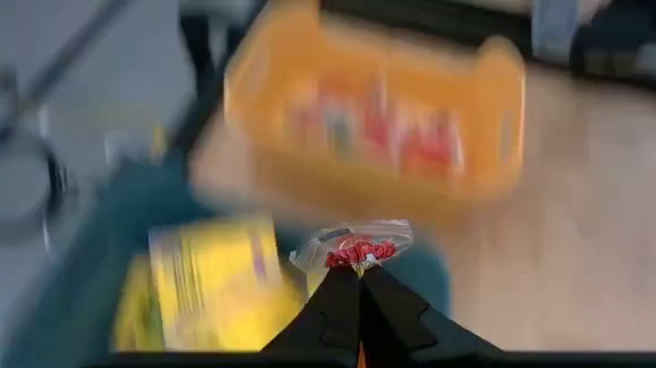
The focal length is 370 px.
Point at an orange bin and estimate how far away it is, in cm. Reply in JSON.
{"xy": [297, 49], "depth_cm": 32.9}
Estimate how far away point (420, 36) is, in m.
0.40
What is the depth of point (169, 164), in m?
0.23
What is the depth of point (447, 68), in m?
0.32
